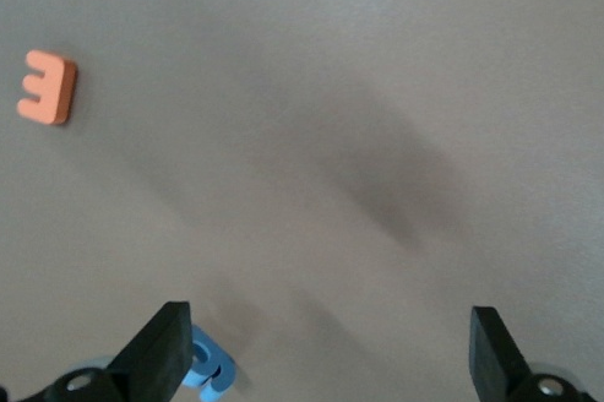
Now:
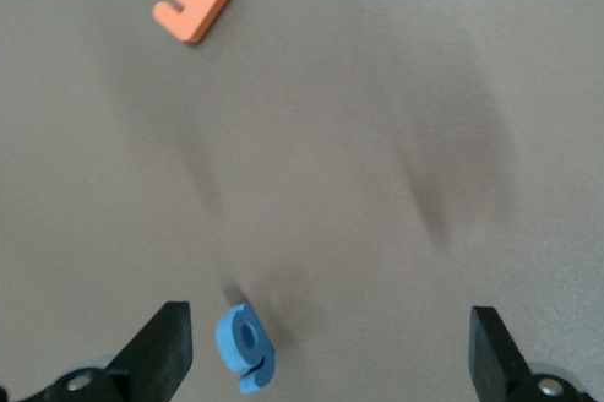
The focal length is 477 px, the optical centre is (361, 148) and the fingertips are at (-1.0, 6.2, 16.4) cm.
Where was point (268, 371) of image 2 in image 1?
[228, 378]
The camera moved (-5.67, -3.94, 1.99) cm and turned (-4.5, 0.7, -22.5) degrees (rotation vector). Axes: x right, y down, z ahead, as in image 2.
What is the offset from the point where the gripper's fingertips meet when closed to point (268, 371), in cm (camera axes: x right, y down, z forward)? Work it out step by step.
Same point in image 1: (228, 378)
Lens distortion: small
Corrected for the turn = (228, 378) rotated by (4.5, -0.7, 22.5) degrees = (157, 268)
Shift in x = 157 − 268 = -111 px
Pixels from centre = 157 − 361 = -204 px
Depth = (focal length × move right − pixels from centre × move ahead) ÷ shift = (477 × (-5.67) − (-204) × 1.99) ÷ (-111) = (-2704.59 − (-405.96)) ÷ (-111) = -2298.63 ÷ (-111) = 20.7 cm
Right of the camera = (x − centre x) × depth ÷ focal length = (268 − 361) × 20.7 ÷ 477 = -4.0 cm
Down from the camera = (y − centre y) × depth ÷ focal length = (371 − 148) × 20.7 ÷ 477 = 9.7 cm
Offset = (right, down, depth) − fingertips = (-4.0, 9.7, 20.7) − (-1.0, 6.2, 16.4) = (-3.0, 3.5, 4.3) cm
Would the fingertips close on that exact spot? no
